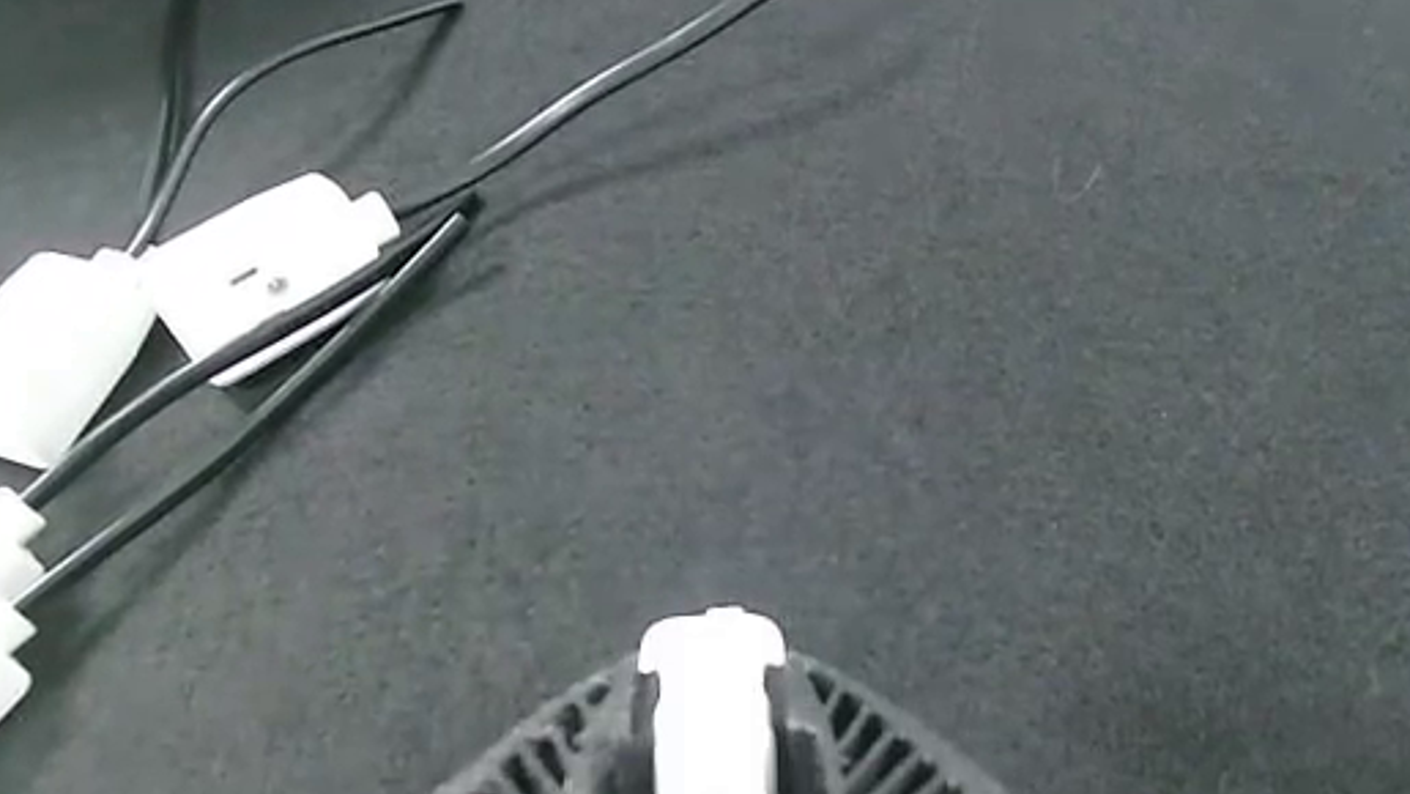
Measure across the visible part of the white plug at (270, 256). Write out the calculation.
Real span ≈ 2.8 cm
Edge pixels: (241, 203), (298, 306)
Apparent span = √((298 - 241)² + (306 - 203)²) = 118 px
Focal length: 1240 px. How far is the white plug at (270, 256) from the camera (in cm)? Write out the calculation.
Distance = focal length · real span / apparent span = 1240 · 2.8 / 118 = 29.4 cm
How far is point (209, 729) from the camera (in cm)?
23.9
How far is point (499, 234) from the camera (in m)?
0.30
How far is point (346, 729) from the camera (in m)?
0.23
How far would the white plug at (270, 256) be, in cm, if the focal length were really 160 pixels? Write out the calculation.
Distance = focal length · real span / apparent span = 160 · 2.8 / 118 = 3.8 cm
